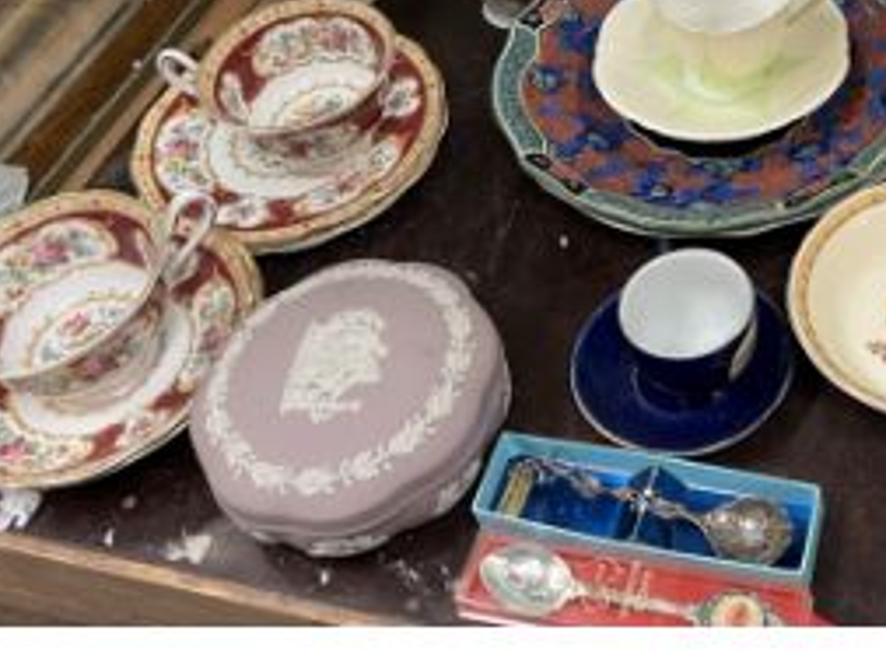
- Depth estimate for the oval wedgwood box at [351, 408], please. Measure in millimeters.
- Approximately 972 millimeters.
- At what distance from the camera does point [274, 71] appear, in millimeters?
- Roughly 1166 millimeters from the viewpoint.
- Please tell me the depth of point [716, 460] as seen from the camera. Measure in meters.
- 0.988 meters from the camera.
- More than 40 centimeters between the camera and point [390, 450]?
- yes
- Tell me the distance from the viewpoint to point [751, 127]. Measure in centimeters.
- 107.0 centimeters.
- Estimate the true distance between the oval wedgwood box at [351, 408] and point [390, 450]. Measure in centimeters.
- It comes to 3.0 centimeters.
